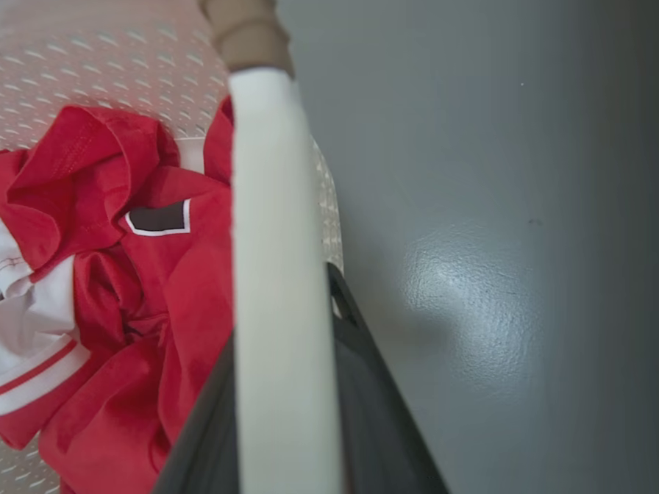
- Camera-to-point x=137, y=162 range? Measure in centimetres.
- 16.5 centimeters
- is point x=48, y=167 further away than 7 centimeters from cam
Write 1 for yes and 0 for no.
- 1
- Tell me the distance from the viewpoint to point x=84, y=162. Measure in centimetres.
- 16.9 centimeters
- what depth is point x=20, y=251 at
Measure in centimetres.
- 16.1 centimeters
